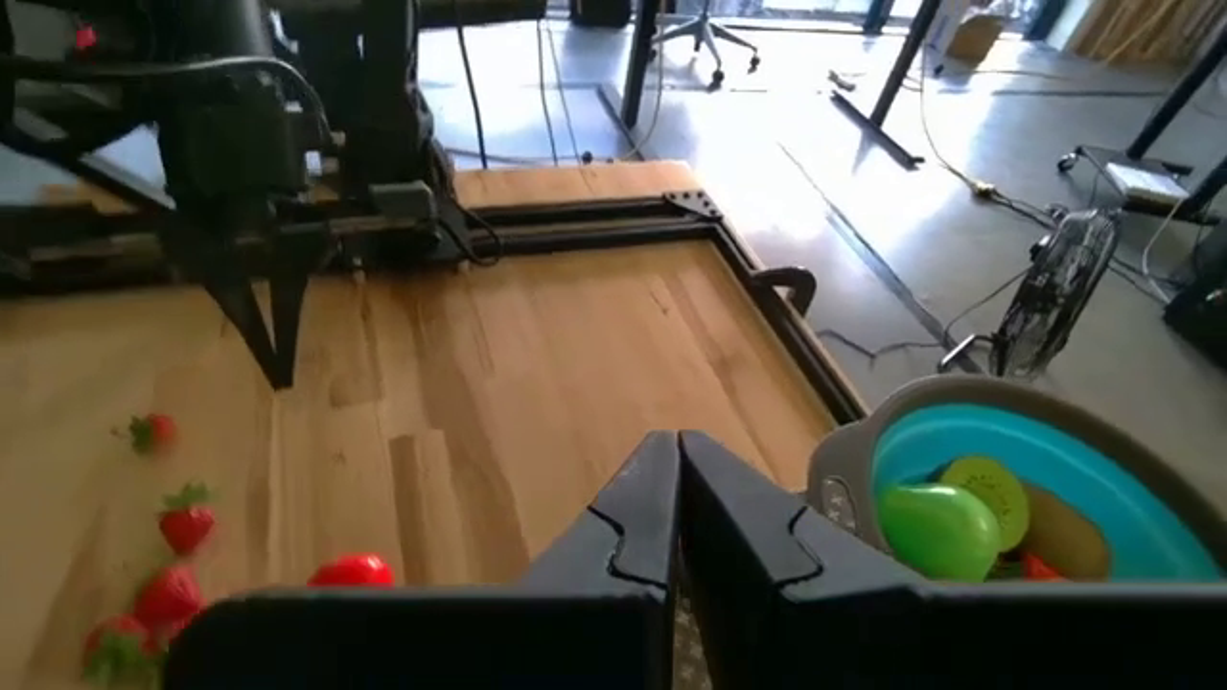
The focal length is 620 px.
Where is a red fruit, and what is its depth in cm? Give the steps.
Pixel: (372, 568)
Endpoints: (319, 570), (390, 570)
Size in pixels = 390 - 319 = 71 px
True size: about 4.5 cm
Depth = focal length * true size / size in pixels = 620 * 4.5 / 71 = 39.3 cm
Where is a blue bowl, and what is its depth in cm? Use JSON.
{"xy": [944, 432], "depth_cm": 35.2}
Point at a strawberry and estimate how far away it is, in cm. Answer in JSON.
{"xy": [185, 524], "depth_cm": 41.6}
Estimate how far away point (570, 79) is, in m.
3.064
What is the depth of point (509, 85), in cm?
293.6
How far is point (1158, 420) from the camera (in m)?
2.014
